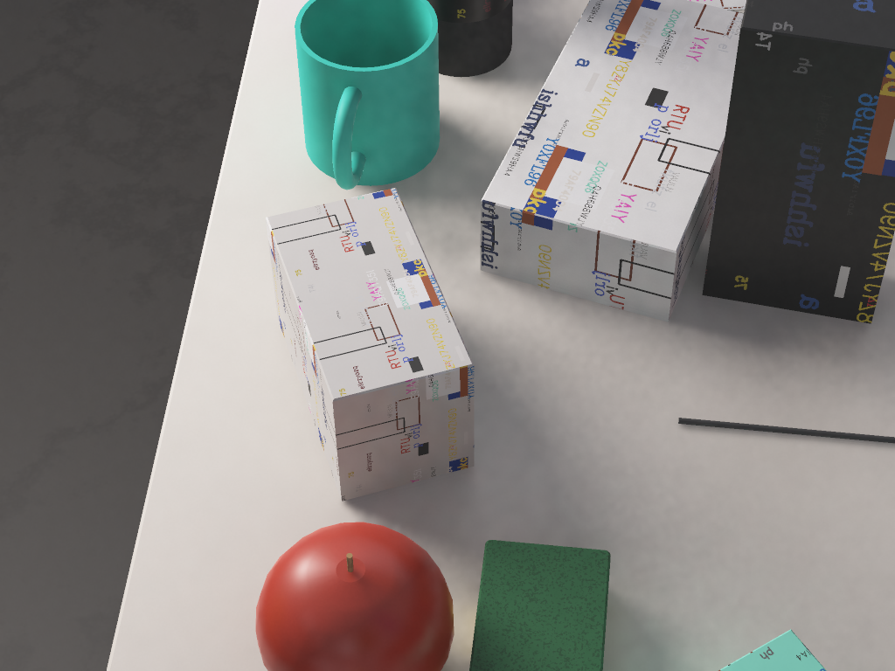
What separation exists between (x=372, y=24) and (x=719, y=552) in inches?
14.33

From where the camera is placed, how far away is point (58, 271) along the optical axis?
73.41 inches

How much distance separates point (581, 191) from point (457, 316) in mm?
91

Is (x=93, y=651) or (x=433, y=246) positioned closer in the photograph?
(x=433, y=246)

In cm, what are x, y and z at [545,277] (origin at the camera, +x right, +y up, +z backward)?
(5.1, 3.0, -92.9)

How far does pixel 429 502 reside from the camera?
2.773 feet

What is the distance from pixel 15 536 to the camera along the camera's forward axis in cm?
164.2

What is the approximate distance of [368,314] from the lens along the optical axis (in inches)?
32.39

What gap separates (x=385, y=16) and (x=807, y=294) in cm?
28.0

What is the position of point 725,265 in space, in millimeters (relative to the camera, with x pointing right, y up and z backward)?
(141, 36, -911)

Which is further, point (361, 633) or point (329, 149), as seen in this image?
point (329, 149)

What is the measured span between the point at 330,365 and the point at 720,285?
231mm

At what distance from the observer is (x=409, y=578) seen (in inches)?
28.80

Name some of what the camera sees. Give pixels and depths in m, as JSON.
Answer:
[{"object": "box", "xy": [618, 157], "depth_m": 0.925}]

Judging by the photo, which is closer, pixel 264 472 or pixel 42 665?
pixel 264 472

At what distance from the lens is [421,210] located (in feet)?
3.201

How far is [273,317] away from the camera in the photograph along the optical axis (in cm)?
92.4

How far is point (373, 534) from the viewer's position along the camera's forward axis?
0.746 m
